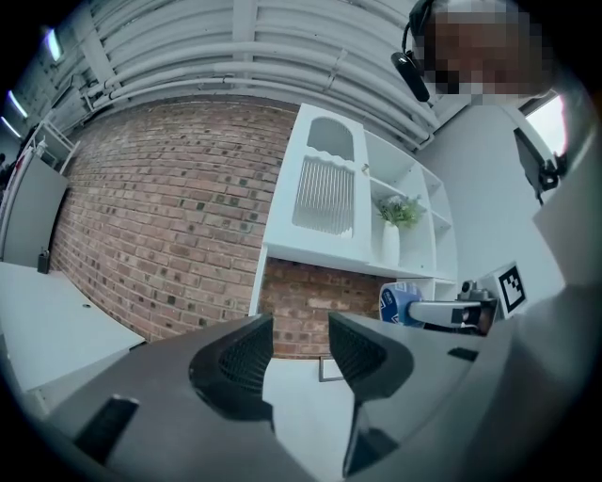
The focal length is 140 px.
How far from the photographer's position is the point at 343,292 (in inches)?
27.59

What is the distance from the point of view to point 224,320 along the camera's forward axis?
548 millimetres

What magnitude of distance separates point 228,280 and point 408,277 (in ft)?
2.766

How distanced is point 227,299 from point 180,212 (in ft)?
1.638

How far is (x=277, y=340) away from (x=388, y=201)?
78.9cm

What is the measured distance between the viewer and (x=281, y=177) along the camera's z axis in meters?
0.379

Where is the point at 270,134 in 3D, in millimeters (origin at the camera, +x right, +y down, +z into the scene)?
(-205, -726, 812)

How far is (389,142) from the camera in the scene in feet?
3.779

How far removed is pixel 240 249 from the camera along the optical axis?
627 mm

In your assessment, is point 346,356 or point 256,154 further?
point 256,154

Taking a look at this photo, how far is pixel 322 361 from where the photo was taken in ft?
1.707

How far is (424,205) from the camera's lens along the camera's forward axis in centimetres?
56.2

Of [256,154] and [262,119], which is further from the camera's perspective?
[262,119]

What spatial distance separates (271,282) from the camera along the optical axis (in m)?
0.630

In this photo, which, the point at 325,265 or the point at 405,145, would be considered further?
the point at 405,145

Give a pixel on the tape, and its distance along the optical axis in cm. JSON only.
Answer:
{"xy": [397, 303], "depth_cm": 18.1}

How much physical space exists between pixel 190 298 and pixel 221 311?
0.158 metres

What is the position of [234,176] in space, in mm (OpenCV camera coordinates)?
(-359, -357, 693)
